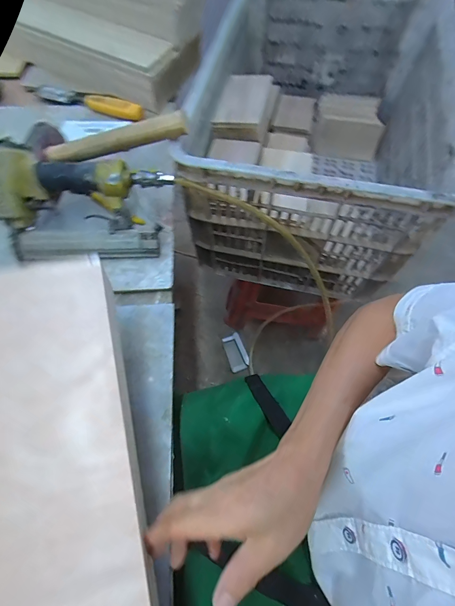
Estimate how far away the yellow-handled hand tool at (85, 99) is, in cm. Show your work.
Edge pixels: (25, 87), (144, 114)
Physical size parallel to the image plane ≈ 23.1 cm
Apparent size = √((144 − 25)² + (114 − 87)²) = 122 px
Focal length ≈ 300 px
Depth = focal length × physical size / apparent size = 300 × 23.1 / 122 = 56.8 cm
